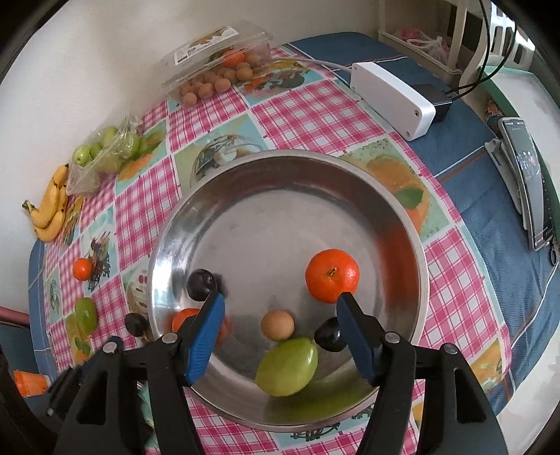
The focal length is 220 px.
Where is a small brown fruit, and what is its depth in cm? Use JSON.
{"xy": [277, 324], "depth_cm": 15.4}
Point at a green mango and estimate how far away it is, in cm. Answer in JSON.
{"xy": [287, 366], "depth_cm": 12.4}
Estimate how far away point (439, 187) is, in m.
0.169
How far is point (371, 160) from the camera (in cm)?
19.3
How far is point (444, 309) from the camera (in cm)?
13.9
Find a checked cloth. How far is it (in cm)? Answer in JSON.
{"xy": [308, 115], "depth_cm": 22.3}
